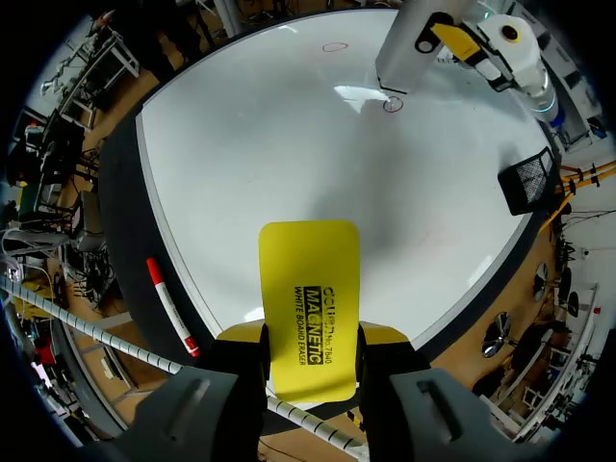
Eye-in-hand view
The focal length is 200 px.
Input: Now determine: point x=455, y=295 or the eraser at x=309, y=308, which is farther from the camera? Reply in plain English.
Output: Out of point x=455, y=295 and the eraser at x=309, y=308, the one further from the camera is point x=455, y=295.
Input: Now determine: point x=425, y=225 or point x=271, y=259, which is farther from the camera? Reply in plain English.
Output: Out of point x=425, y=225 and point x=271, y=259, the one further from the camera is point x=425, y=225.
Input: What depth would a depth sensor at the camera report for point x=468, y=317? Reply in plain English.
Output: The z-distance from the camera to point x=468, y=317 is 0.202 meters.
Input: Find the real distance, not the image one, between the eraser at x=309, y=308 and point x=271, y=259. Reply in plain English.
Output: Measured point to point, the eraser at x=309, y=308 and point x=271, y=259 are 0.028 meters apart.
Input: What's the camera's distance to point x=206, y=160? Reply in plain English.
Output: The range from the camera to point x=206, y=160 is 0.218 meters.
Input: Point x=328, y=168 — depth? Reply in plain English.
Output: The z-distance from the camera to point x=328, y=168 is 0.213 meters.
Input: Can you tell how far point x=221, y=135 is from the camera? Reply in plain English.
Output: From the viewpoint of this photo, point x=221, y=135 is 0.220 meters away.
Input: Measure how far point x=425, y=225 and point x=455, y=295 are from each other. Reply in plain English.
Output: The straight-line distance between point x=425, y=225 and point x=455, y=295 is 0.100 meters.
